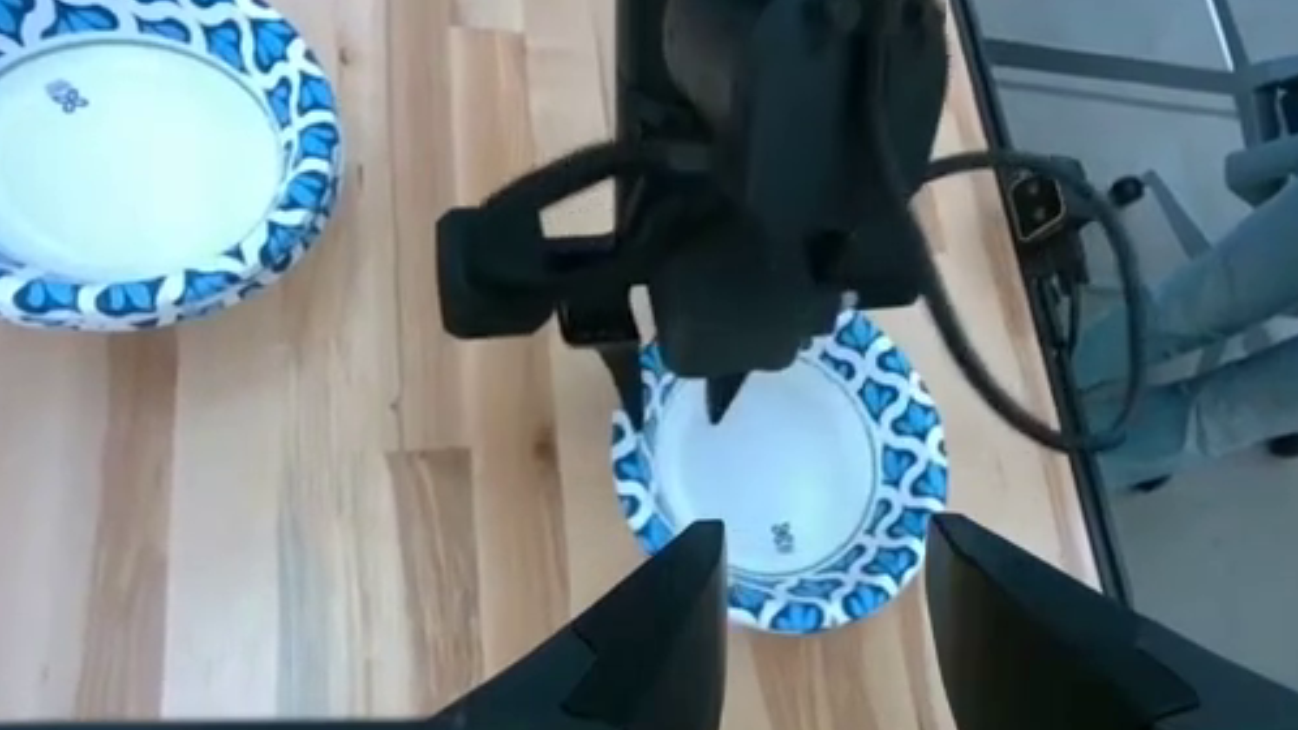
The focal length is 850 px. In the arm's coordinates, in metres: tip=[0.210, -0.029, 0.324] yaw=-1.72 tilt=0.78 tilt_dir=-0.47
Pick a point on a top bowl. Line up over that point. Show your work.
Top bowl: at (126, 142)
Going straight down, the gripper lands at: (567, 700)
Gap right in the image ≈ -0.230 m
Gap up in the image ≈ 0.246 m
Image right, in the arm's axes = (cos(yaw), sin(yaw)) = (cos(-1.72), sin(-1.72)) = (-0.149, -0.989)
Image up, in the arm's axes = (-sin(yaw), cos(yaw)) = (0.989, -0.149)
Move = gap right · image right + gap up · image up = -0.230 · (-0.149, -0.989) + 0.246 · (0.989, -0.149) = (0.278, 0.191) m
Target = tip + move = (0.210, -0.029) + (0.278, 0.191) = (0.488, 0.162) m
Length of the move = √(0.278² + 0.191²) = 0.337 m
Already lined up (within 0.02 m)? 0.337 ≥ 0.02, so no
